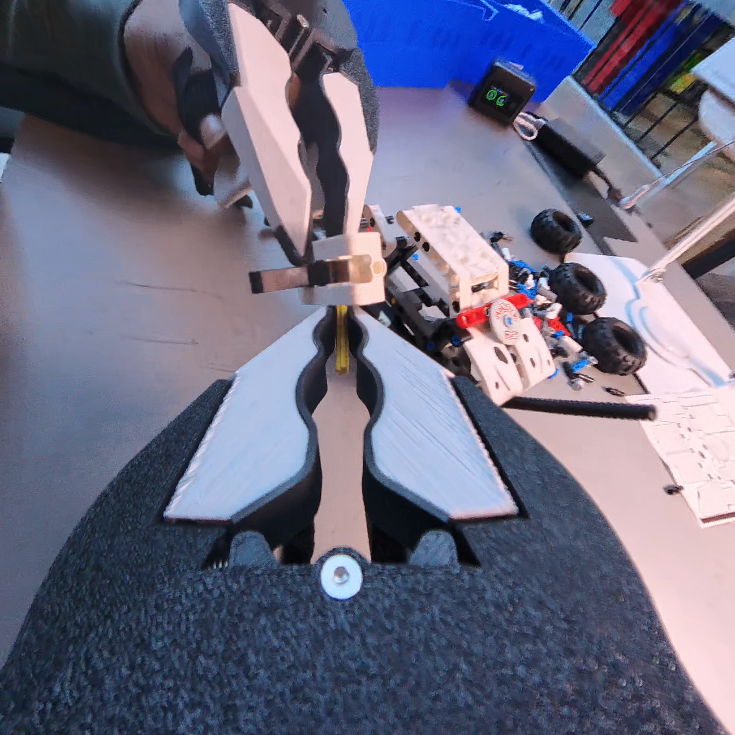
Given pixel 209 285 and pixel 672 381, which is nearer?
pixel 209 285

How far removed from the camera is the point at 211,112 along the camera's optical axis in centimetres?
14.4

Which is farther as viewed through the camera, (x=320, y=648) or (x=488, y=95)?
(x=488, y=95)

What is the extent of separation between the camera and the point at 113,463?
0.519 ft

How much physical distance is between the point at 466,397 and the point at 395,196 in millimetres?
310

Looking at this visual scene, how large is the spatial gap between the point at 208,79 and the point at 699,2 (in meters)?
5.177

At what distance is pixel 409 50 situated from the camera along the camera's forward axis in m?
0.425

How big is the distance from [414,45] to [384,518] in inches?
21.89

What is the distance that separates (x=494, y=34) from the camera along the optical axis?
1.715ft

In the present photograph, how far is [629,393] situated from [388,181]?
301 mm

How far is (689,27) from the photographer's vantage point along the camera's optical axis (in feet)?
10.901

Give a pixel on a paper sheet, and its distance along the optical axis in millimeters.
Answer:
[716, 450], 344 millimeters

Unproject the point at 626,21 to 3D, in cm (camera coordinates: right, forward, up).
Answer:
(267.9, 369.2, 361.4)

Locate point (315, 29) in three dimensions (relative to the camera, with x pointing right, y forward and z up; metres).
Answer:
(-0.024, 0.152, 0.154)

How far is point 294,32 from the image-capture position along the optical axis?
0.149m

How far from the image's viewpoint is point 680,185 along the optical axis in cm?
338.8

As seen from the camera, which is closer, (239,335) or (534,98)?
(239,335)

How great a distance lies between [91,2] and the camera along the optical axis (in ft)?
0.566
